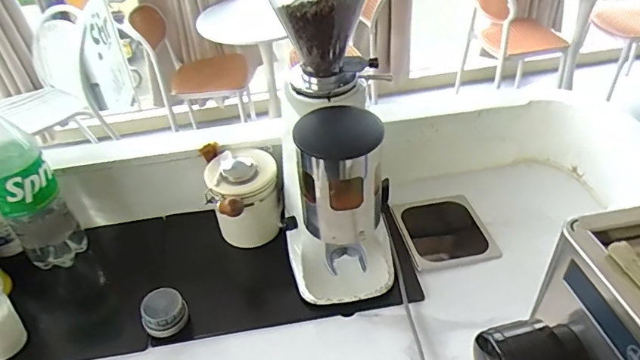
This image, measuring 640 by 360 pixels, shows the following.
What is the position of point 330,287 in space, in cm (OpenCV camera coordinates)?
(1.6, 17.4, 78.8)

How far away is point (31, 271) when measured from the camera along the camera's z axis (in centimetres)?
87.2

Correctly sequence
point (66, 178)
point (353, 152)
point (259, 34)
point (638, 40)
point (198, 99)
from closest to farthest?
point (353, 152), point (66, 178), point (259, 34), point (198, 99), point (638, 40)

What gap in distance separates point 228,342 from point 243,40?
1338mm

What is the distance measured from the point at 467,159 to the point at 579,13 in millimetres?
1745

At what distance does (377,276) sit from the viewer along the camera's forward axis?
0.79m

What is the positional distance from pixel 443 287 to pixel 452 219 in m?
0.16

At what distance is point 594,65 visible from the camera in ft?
7.89

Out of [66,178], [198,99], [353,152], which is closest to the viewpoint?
[353,152]

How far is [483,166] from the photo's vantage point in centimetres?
101.4

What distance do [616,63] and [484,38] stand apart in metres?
0.63

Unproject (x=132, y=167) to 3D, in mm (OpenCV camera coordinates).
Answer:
(-333, -22, 870)

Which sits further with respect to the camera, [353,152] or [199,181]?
[199,181]

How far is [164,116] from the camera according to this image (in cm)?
237.4

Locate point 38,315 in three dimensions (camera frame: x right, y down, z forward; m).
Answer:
(-0.526, 0.252, 0.914)

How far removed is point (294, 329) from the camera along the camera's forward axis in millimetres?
778

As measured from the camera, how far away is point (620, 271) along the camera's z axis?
0.901ft

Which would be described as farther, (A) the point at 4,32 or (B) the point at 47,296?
(A) the point at 4,32

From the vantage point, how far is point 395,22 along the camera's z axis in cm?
252.1

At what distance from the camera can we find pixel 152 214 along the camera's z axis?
0.95 metres

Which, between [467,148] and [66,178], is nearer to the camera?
[66,178]

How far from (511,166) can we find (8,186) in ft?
2.99

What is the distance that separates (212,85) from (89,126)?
0.57 meters
